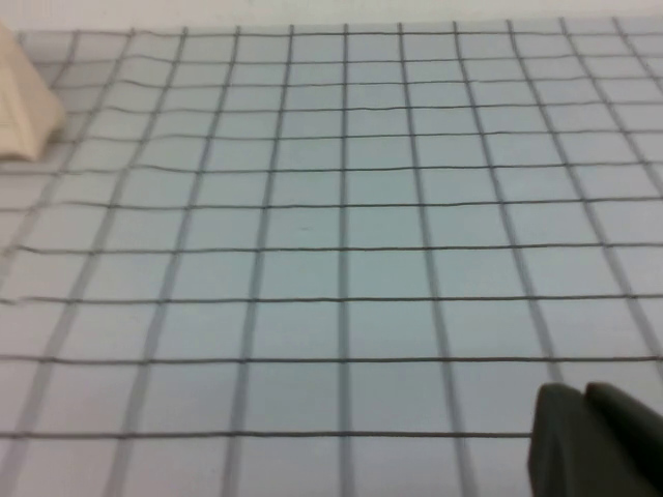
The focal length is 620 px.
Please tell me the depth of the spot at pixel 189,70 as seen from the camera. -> Roughly 45.5 cm.
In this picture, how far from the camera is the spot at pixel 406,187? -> 35.8 cm or so.
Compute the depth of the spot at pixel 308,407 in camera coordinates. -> It's roughly 25.8 cm from the lens.
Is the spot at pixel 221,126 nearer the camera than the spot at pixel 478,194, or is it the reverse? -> It looks like the spot at pixel 478,194 is nearer.
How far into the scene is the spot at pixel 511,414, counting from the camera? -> Close to 25.3 cm.
